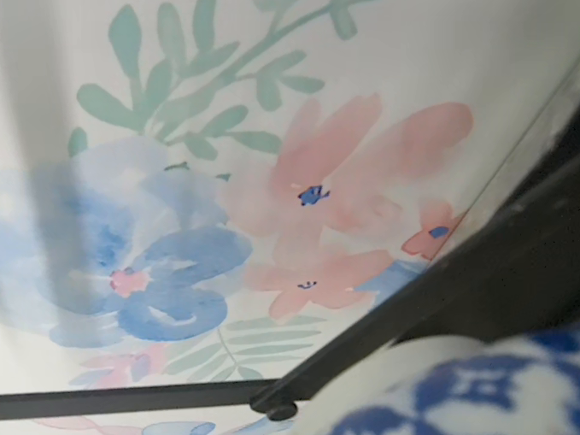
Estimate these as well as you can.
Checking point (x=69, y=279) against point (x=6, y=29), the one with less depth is point (x=6, y=29).
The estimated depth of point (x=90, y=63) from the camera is 185 mm.
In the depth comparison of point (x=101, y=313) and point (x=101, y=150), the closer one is point (x=101, y=150).
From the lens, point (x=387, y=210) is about 272 mm away.
